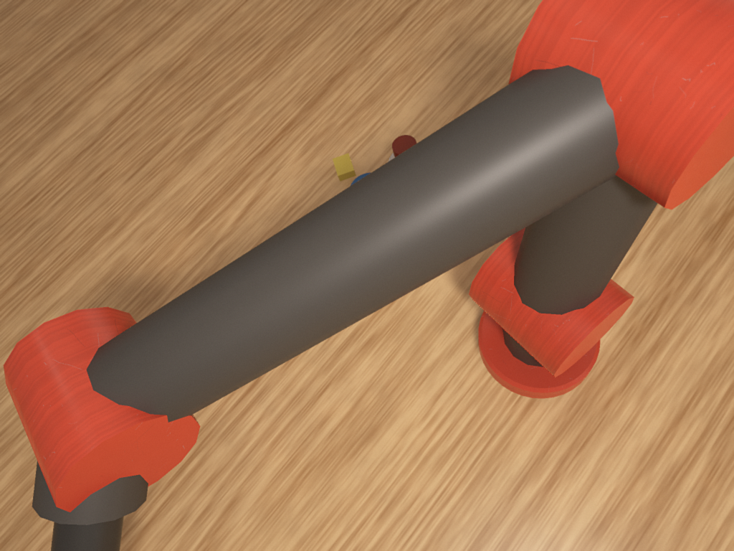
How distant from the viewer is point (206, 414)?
2.136 ft

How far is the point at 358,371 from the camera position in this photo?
0.636 metres

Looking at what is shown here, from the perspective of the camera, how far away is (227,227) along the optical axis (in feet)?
2.529

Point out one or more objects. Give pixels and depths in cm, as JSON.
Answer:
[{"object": "block", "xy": [344, 167], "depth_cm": 75.8}]

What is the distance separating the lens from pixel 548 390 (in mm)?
551

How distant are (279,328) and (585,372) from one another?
0.376m

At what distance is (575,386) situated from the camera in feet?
1.861

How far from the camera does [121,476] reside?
1.188 feet

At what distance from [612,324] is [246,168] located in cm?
56.7

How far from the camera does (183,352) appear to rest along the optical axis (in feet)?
1.061

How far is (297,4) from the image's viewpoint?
3.150ft

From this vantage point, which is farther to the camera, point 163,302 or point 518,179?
point 163,302

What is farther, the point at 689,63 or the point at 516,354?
the point at 516,354

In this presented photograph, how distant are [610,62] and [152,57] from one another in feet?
3.095

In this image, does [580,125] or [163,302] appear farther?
[163,302]

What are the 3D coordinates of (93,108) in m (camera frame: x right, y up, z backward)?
(-0.494, 0.301, -0.947)

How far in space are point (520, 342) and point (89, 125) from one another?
0.843 metres

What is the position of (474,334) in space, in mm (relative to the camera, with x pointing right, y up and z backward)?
(129, -71, -627)
